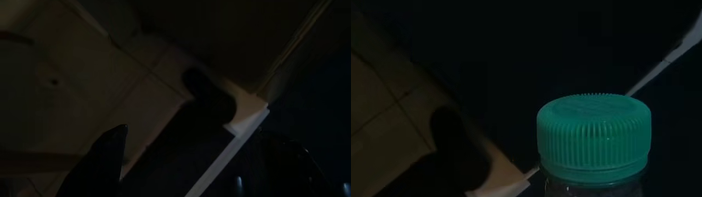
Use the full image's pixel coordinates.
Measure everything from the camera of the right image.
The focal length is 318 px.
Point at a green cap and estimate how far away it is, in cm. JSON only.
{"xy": [594, 137], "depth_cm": 6.8}
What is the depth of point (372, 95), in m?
0.822
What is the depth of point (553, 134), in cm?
7.1
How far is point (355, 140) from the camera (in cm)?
79.0
